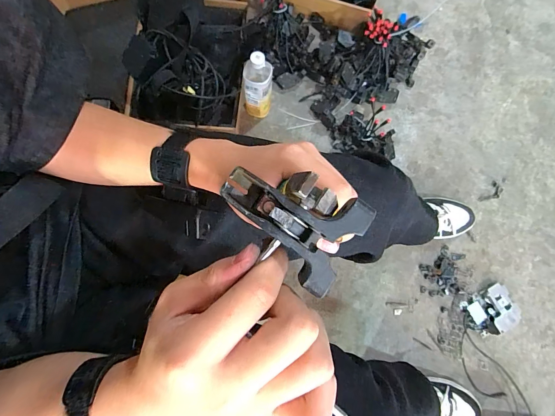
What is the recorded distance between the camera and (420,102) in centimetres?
90.3

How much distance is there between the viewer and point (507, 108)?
2.947ft

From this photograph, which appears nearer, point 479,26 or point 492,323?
point 492,323

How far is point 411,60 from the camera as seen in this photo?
0.863 metres

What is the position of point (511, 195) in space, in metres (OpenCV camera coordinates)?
(0.607, -0.033, 0.840)

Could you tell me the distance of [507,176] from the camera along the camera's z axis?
2.798ft

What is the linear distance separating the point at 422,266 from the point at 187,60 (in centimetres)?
72.2

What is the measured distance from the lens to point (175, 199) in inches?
12.27

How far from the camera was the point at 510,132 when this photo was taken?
88.3 cm

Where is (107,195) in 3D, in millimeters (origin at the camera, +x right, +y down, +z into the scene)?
(-181, -14, 345)

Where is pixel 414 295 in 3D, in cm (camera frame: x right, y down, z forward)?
(33.2, 21.4, 78.6)

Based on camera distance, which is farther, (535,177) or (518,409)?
(535,177)

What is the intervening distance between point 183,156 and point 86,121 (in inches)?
4.11

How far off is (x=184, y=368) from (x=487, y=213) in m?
0.908

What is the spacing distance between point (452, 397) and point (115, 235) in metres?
0.738

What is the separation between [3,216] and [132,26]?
77.1cm

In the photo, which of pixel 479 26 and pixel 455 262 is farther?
pixel 479 26

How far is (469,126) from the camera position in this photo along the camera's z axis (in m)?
0.885

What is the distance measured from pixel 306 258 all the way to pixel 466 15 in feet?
3.776

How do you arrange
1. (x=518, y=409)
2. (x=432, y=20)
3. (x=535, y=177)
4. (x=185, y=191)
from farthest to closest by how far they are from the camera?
(x=432, y=20) > (x=535, y=177) > (x=518, y=409) > (x=185, y=191)

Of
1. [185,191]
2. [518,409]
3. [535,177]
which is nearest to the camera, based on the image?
[185,191]

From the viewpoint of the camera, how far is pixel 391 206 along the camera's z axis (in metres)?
0.331

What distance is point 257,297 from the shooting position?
143mm
